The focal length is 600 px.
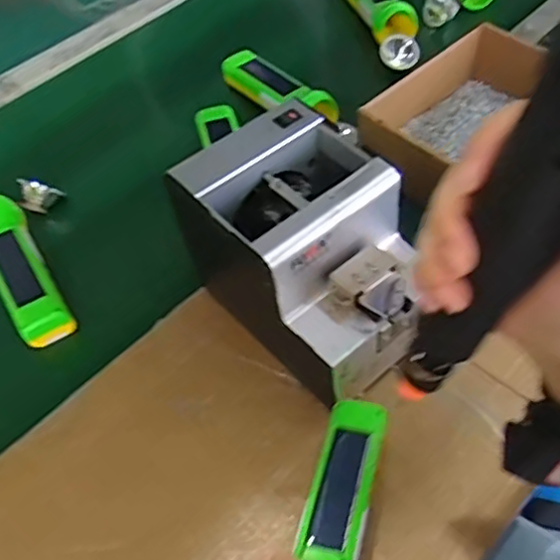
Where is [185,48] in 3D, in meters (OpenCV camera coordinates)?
(-0.162, -0.405, 1.158)

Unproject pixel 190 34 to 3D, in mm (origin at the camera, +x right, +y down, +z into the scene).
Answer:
(-151, -421, 1138)

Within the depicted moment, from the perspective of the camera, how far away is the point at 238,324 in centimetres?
54.1

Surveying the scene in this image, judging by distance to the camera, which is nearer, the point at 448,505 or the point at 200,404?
the point at 448,505

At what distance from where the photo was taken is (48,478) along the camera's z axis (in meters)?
0.47

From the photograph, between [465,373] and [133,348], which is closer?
[465,373]

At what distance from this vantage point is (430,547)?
40.2 cm

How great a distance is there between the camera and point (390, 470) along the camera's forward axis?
17.58 inches

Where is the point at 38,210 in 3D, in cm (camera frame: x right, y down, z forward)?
(-24.6, -6.6, 66.3)

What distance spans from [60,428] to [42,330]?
9.6 cm

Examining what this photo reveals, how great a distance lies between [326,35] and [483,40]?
1.724ft

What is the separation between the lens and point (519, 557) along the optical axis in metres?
0.47

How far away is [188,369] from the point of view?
20.39 inches

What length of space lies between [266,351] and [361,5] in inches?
20.04

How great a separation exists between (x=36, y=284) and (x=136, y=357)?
0.377 ft

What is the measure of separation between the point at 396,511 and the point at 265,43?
0.92 m

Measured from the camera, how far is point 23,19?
98.4 cm

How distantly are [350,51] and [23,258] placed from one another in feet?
2.57

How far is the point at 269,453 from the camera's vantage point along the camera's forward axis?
46.1 cm

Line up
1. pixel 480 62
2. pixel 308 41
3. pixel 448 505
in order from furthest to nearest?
pixel 308 41 → pixel 480 62 → pixel 448 505

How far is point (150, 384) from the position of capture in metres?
0.51

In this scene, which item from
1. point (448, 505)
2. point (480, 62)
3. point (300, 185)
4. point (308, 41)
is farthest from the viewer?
point (308, 41)

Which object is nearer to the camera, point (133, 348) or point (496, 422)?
point (496, 422)
